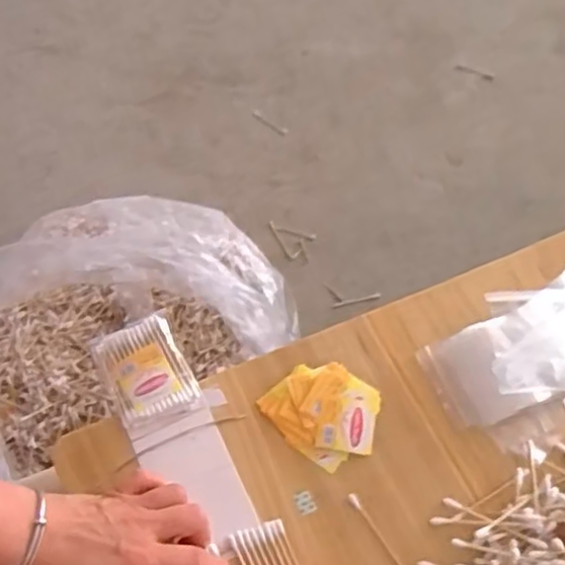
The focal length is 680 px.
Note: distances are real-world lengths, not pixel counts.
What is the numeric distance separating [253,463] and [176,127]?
81.2 centimetres

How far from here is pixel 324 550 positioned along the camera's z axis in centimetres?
43.4

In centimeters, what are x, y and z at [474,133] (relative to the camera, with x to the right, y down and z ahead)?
(29.7, -22.6, 120.5)

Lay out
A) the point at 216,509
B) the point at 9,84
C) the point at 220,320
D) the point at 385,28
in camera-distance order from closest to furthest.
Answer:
the point at 216,509
the point at 220,320
the point at 9,84
the point at 385,28

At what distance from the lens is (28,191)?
44.06 inches

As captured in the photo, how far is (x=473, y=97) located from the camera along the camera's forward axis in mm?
1245

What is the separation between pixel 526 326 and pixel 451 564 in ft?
0.551

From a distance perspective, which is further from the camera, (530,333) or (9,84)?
(9,84)

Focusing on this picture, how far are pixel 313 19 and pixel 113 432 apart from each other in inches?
40.33

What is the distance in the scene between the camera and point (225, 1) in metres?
1.287

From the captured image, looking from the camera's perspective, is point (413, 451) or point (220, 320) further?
point (220, 320)

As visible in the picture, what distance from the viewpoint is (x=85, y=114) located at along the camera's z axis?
1.165m

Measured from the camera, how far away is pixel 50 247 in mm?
830

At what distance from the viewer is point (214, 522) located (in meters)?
0.439

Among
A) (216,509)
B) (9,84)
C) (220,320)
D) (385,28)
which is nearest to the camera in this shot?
(216,509)

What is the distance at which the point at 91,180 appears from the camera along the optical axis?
1130 mm

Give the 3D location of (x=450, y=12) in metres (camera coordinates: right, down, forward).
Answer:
(0.272, -0.445, 1.312)

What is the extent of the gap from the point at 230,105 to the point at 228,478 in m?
0.844

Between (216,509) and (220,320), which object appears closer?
(216,509)

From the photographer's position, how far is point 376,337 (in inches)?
20.34

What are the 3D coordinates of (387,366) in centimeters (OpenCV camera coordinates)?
(7.4, 6.5, 51.1)

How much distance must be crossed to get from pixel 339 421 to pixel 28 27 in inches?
41.14

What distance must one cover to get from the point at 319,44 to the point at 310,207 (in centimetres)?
33.7
